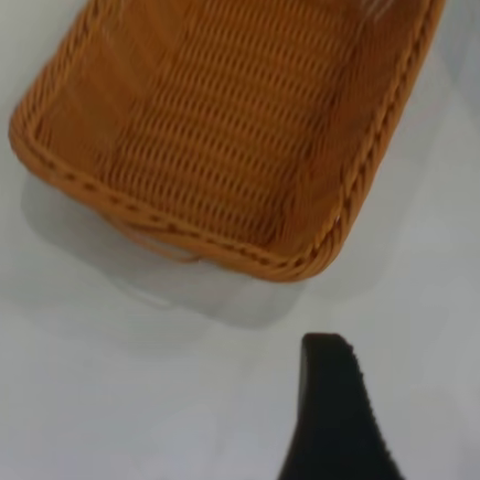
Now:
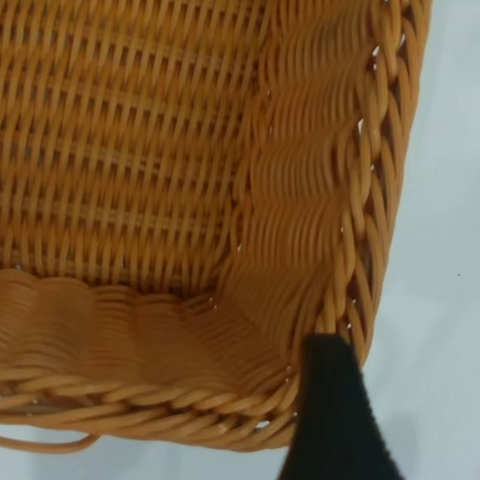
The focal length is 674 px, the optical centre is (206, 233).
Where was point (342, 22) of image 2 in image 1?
[361, 114]
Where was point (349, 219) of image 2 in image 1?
[342, 190]
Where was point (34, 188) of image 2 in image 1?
[169, 177]
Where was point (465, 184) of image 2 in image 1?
[430, 243]
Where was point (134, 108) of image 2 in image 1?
[235, 150]
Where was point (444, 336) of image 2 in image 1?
[401, 332]
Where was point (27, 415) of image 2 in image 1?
[161, 232]
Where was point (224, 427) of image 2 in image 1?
[258, 262]
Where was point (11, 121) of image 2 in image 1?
[166, 141]
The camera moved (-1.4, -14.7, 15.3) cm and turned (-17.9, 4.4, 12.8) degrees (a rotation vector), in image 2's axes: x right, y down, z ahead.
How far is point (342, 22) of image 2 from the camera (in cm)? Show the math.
Same point in image 1: (361, 114)
Lens distortion: small
Without the rotation = (361, 114) rotated by (17.9, -4.4, -12.8) degrees = (264, -150)
Shift in y = -150 - 22 = -172 px
Pixels from centre = -150 - 233 = -383 px
Depth = (focal length * move down - pixels from centre * move ahead) / shift = (674 * (-14.7) - (-383) * 15.3) / (-172) = (-9907.8 - (-5859.9)) / (-172) = -4047.9 / (-172) = 23.5 cm
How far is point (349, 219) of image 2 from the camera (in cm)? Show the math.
Same point in image 1: (342, 190)
Lens distortion: small
Without the rotation = (342, 190) rotated by (17.9, -4.4, -12.8) degrees = (259, -56)
Shift in y = -56 - 219 = -275 px
Pixels from centre = -56 - 233 = -289 px
Depth = (focal length * move down - pixels from centre * move ahead) / shift = (674 * (-14.7) - (-289) * 15.3) / (-275) = (-9907.8 - (-4421.7)) / (-275) = -5486.1 / (-275) = 19.9 cm
